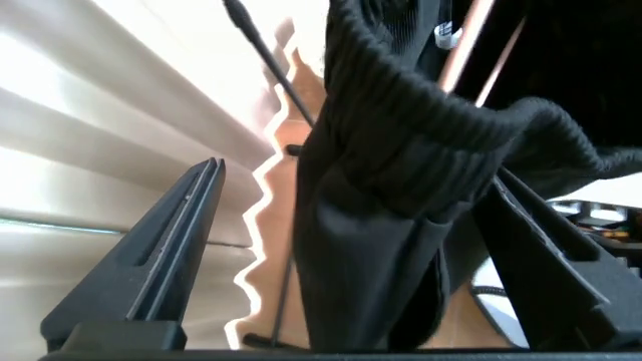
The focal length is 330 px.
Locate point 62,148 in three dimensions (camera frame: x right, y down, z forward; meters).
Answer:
(-0.452, -0.057, 0.562)

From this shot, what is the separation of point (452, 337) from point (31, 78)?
4.057 feet

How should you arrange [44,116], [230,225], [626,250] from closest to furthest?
[44,116], [626,250], [230,225]

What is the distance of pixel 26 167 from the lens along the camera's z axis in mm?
516

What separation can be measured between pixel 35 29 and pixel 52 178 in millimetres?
241

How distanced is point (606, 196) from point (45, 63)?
4.214ft

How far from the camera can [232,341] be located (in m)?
1.222

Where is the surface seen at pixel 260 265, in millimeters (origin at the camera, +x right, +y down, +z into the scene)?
(-234, 332, 1281)

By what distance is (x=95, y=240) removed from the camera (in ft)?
2.135

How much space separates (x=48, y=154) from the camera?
0.544 meters

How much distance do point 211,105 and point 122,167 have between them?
0.324 metres

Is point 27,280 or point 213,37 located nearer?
point 27,280

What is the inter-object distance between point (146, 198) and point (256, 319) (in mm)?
698

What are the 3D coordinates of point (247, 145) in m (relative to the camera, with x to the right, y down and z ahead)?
(-0.257, -0.127, 1.152)

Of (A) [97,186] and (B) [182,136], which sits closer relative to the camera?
(A) [97,186]

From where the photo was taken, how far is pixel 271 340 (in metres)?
1.179

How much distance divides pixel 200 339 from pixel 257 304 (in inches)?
9.81

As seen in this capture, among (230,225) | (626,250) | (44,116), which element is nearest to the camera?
(44,116)

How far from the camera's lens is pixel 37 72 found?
20.05 inches

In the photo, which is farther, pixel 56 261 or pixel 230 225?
pixel 230 225

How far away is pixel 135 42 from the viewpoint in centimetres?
65.9

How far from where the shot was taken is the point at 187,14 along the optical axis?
0.780 metres

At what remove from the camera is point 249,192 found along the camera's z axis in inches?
48.56
